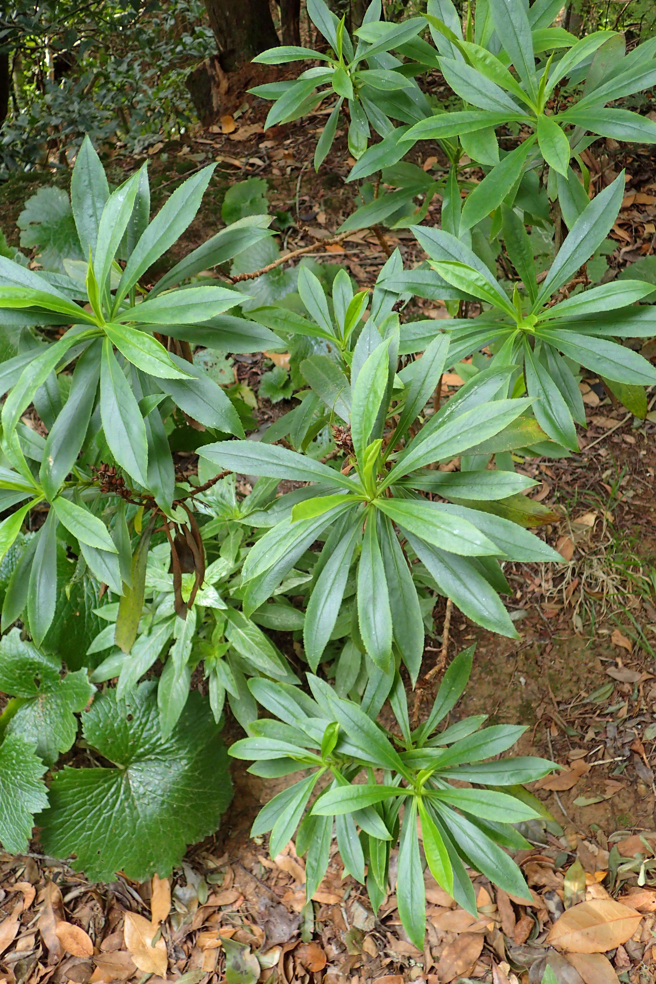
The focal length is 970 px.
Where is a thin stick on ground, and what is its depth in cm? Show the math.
Position in the image: (288, 258)
Edges: (230, 281), (349, 232)
Span in pixels = √((349 − 230)² + (281 − 232)²) = 129 px
Physical span ≈ 24.0 cm
Depth = focal length × physical span / span in pixels = 970 × 24.0 / 129 = 180.5 cm
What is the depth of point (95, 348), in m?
1.457
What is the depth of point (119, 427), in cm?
139.8
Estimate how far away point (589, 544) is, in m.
2.525
